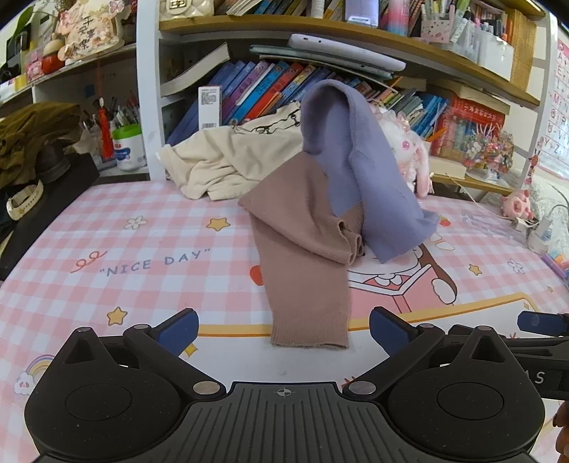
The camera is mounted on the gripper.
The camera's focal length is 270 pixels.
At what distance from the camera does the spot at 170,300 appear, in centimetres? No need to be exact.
From the viewpoint of this photo, the spot at 170,300 is 27 centimetres away.
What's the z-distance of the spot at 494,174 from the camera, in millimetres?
From the viewpoint of this photo, the spot at 494,174 is 557 millimetres away.
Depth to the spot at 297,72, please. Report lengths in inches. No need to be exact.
From where the picture was taken, the spot at 297,72 is about 18 inches away.
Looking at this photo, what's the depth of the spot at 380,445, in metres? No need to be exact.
In this image, the depth of the spot at 380,445 is roughly 0.04 metres.
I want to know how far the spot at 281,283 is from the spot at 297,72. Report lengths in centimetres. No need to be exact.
Measured in 3D, the distance from the spot at 281,283 to the spot at 297,72 is 44 centimetres.
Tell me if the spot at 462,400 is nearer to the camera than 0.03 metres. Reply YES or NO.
NO
